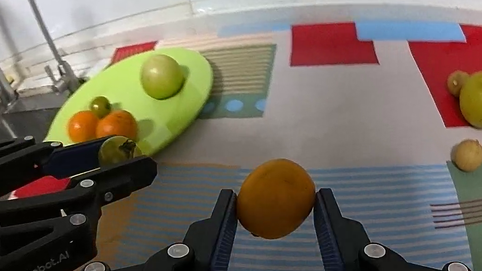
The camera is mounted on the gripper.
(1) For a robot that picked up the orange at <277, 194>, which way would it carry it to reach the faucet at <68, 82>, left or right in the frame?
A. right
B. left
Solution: B
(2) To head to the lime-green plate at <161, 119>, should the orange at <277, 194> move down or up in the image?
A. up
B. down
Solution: A
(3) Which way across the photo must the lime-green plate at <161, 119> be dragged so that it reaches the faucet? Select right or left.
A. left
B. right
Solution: A
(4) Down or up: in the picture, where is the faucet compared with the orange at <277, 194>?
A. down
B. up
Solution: B
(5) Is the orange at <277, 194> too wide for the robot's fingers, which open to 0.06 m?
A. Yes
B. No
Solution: B
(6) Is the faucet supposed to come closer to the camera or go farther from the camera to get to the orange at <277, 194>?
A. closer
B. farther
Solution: A
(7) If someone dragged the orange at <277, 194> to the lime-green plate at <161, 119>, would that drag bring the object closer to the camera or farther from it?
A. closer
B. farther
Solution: B
